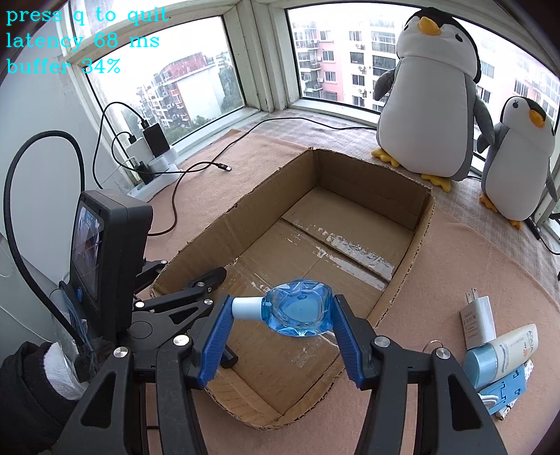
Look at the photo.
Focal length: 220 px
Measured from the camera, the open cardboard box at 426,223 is 16.8 cm away.
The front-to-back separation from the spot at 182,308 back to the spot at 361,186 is 10.1 cm.
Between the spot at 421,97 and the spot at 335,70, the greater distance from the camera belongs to the spot at 335,70.
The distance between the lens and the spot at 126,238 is 9.1 cm.
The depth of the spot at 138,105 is 33.3 cm.
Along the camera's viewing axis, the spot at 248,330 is 19.4 cm out.
